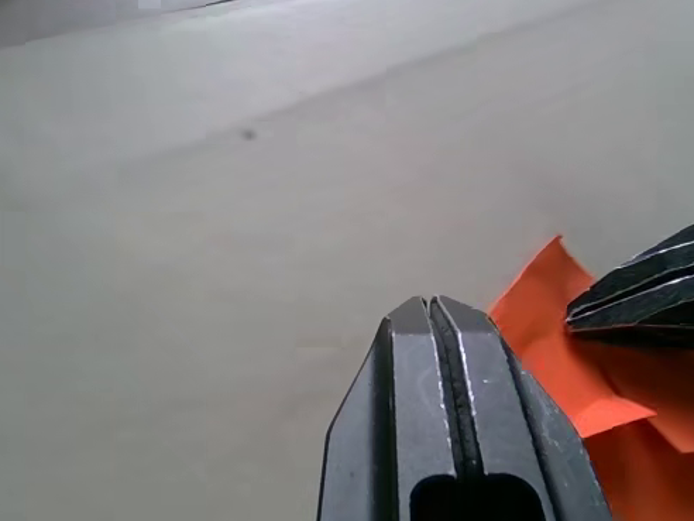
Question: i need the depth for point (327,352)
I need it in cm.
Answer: 13.7cm.

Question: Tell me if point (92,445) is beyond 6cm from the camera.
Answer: Yes

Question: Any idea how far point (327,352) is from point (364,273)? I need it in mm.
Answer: That's roughly 27mm.

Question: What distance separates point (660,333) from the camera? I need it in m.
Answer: Around 0.142m.

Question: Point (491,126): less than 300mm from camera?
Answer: Yes

